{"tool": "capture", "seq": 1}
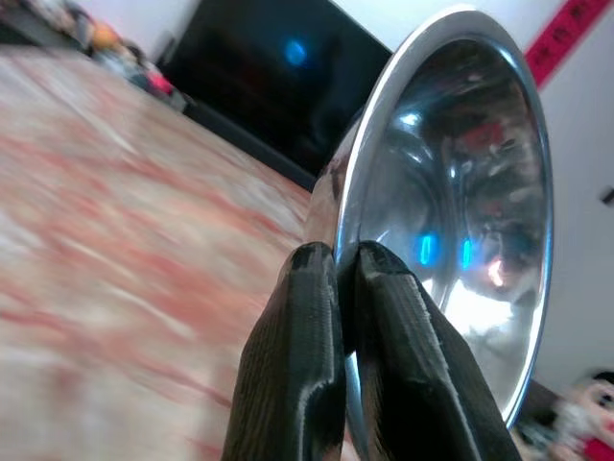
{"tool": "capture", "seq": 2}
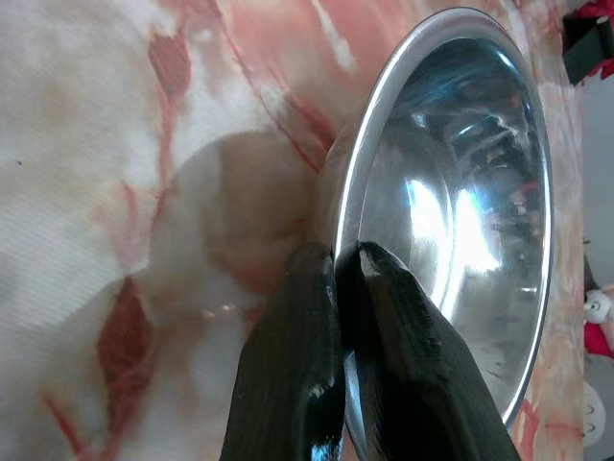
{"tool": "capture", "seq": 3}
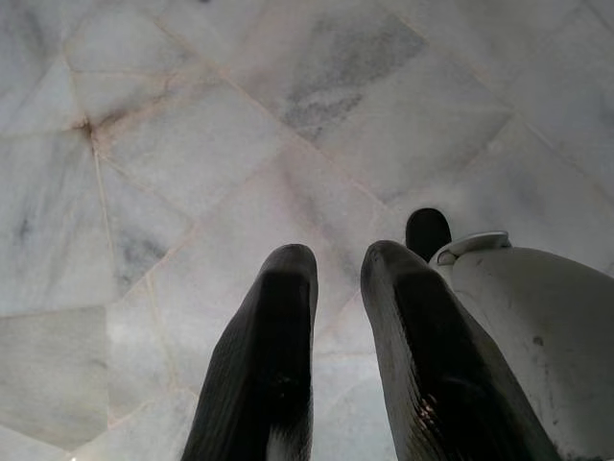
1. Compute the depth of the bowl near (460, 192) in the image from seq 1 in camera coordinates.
185 mm
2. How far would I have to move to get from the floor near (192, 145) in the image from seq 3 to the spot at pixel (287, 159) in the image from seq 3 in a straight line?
172 mm
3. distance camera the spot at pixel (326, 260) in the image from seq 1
79 mm
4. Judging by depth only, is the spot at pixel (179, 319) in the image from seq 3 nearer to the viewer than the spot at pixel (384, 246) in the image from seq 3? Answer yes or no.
no
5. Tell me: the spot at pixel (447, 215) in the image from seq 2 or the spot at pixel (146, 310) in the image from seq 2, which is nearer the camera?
the spot at pixel (146, 310) in the image from seq 2
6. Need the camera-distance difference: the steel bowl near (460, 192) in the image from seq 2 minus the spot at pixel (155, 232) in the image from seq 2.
92 mm
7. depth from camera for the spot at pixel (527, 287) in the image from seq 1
190 mm
